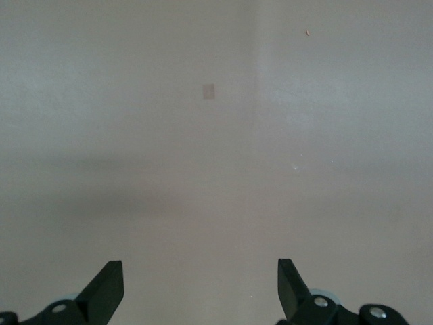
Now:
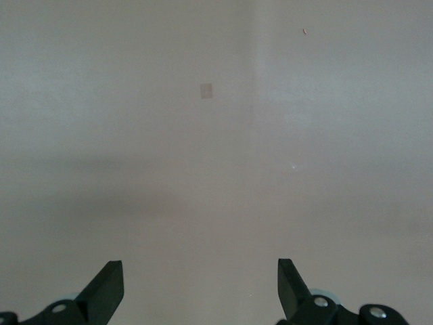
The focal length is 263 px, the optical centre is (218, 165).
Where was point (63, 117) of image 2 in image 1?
[65, 117]
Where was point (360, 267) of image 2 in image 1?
[361, 269]
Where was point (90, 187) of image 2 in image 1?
[92, 187]
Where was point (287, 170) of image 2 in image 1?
[289, 172]
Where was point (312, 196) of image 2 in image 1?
[313, 197]
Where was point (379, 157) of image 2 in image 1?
[381, 159]
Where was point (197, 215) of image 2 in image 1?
[199, 216]
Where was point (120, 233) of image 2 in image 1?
[121, 233]
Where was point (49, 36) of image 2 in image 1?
[51, 35]
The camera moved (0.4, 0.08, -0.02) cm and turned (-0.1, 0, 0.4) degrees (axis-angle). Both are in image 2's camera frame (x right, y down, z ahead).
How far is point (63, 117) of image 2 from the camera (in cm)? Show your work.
Same point in image 1: (65, 117)
Lens distortion: small
Without the rotation = (65, 117) rotated by (0.1, 0, -0.4) degrees = (65, 118)
Disparity in x = 65 - 63 = 2 px, too small to triangulate
Estimated depth: about 52.9 cm
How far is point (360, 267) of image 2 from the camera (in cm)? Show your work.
Same point in image 1: (361, 269)
Lens distortion: small
Without the rotation = (361, 269) rotated by (0.1, 0, -0.4) degrees = (362, 267)
Disparity in x = 362 - 360 = 2 px, too small to triangulate
Estimated depth: about 62.1 cm
